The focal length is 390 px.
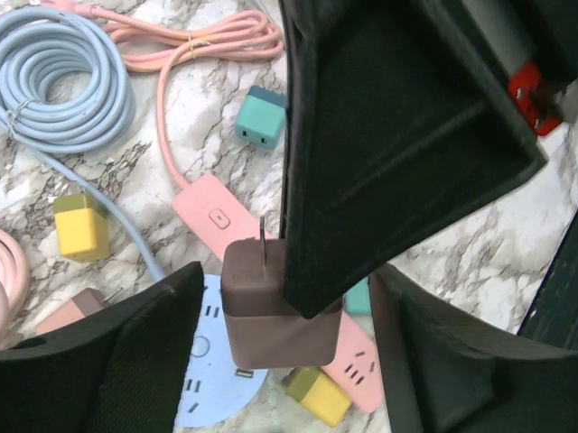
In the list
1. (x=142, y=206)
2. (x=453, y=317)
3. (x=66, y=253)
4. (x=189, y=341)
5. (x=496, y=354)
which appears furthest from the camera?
(x=142, y=206)

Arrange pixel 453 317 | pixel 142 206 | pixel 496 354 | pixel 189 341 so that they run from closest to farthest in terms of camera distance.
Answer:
pixel 496 354
pixel 453 317
pixel 189 341
pixel 142 206

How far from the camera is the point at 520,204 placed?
0.398 meters

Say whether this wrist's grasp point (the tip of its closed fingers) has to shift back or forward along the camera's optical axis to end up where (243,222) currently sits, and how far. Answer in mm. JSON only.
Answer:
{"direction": "forward", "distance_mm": 172}

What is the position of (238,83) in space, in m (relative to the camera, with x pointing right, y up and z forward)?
(-0.049, 0.132, 0.393)

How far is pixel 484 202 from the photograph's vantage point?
0.319 feet

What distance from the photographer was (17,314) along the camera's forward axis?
30.5 centimetres

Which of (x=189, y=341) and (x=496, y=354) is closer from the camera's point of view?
(x=496, y=354)

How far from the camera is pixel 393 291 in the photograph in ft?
0.361

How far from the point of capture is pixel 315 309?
0.395 ft

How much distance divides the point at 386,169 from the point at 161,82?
322 mm

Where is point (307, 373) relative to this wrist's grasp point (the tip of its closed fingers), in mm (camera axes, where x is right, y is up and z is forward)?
(15, -95, 134)

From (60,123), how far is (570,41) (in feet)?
1.113

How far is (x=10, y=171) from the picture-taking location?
1.101ft

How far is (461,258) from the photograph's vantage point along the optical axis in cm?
37.1

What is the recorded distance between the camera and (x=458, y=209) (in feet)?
0.325

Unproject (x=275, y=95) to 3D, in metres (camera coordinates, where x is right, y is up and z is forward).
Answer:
(-0.012, 0.112, 0.362)

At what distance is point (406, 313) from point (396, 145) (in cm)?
4.2

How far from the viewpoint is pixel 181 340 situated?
0.120m

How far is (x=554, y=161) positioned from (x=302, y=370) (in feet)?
1.187

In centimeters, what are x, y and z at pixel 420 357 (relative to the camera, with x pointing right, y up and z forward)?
(3.0, -3.2, 8.6)

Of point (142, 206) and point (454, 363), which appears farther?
point (142, 206)

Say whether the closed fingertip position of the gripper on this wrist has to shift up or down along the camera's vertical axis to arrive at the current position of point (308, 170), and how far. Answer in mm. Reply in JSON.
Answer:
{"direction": "up", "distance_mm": 32}

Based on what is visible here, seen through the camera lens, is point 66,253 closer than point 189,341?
No

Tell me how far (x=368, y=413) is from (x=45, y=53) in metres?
0.401

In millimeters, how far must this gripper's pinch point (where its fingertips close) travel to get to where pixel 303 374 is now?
164
